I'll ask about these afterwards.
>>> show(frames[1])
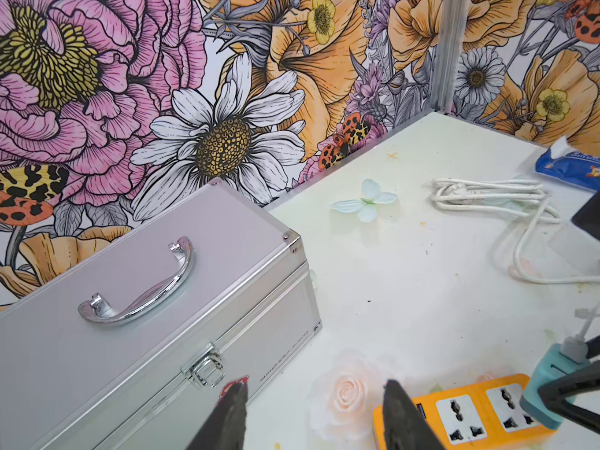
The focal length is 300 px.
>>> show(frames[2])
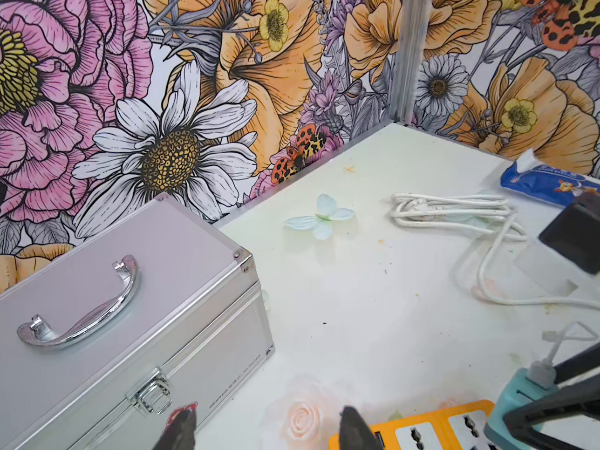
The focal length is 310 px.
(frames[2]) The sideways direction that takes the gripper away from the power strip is left.
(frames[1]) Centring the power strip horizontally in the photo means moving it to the left.
